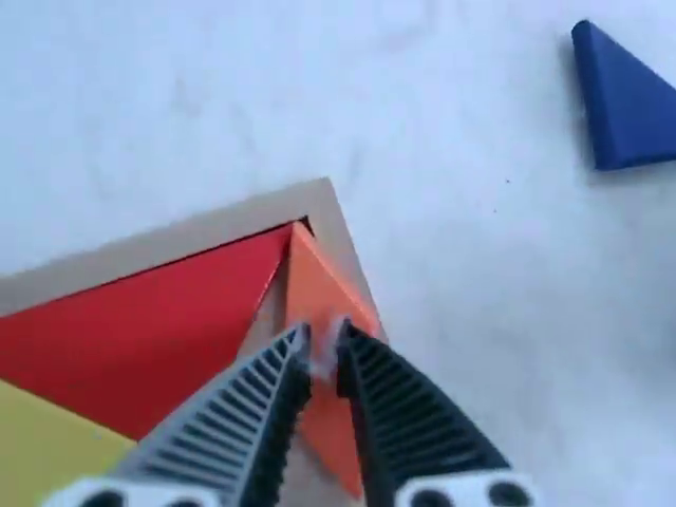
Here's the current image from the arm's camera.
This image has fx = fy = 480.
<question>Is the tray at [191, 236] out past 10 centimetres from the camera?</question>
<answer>Yep.</answer>
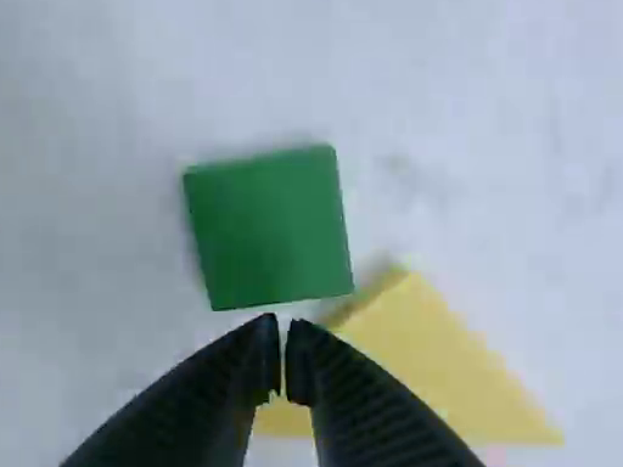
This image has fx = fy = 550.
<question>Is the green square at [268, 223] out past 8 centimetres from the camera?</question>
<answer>Yep.</answer>
